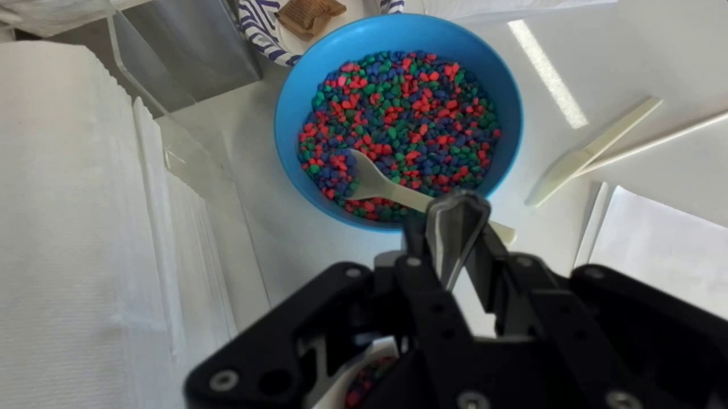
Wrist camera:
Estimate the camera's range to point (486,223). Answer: ~15.8 cm.
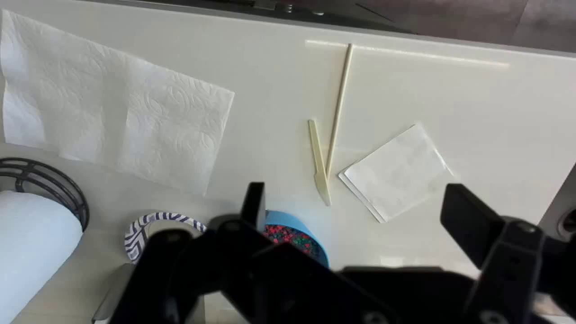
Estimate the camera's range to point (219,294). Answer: ~61.7 cm.
